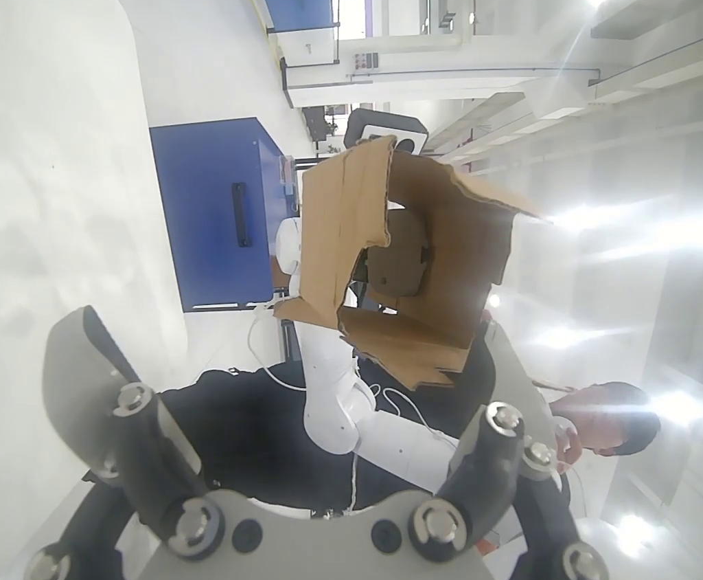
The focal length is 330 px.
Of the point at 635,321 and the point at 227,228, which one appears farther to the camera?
the point at 635,321

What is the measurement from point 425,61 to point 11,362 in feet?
20.126

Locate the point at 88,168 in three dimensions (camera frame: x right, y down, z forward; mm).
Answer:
(-325, -152, 376)

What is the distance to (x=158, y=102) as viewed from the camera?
178.4 cm

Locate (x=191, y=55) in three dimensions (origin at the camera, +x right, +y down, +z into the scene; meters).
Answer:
(-1.128, -1.670, 2.253)

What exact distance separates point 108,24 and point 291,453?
85.5cm

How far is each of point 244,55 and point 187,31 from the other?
62.00 inches

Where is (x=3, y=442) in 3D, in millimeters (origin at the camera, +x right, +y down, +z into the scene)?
(-306, 133, 239)

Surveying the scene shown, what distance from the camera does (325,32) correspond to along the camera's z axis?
15.739ft

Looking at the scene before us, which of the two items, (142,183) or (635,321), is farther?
(635,321)

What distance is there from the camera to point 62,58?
1.105 feet

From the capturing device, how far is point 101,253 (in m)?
0.394

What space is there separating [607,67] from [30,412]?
5.999 meters

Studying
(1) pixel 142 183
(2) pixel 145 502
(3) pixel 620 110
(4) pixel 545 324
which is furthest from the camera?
(4) pixel 545 324

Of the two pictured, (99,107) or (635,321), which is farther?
(635,321)

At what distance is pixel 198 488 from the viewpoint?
0.213 ft

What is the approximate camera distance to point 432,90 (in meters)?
5.433

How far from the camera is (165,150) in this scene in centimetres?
67.6

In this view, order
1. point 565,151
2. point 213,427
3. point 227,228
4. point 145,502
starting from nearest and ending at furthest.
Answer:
point 145,502
point 227,228
point 213,427
point 565,151

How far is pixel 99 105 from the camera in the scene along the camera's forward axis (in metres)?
0.403

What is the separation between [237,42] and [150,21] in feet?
6.398

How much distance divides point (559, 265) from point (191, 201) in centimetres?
573.9

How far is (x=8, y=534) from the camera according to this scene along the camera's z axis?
0.746ft
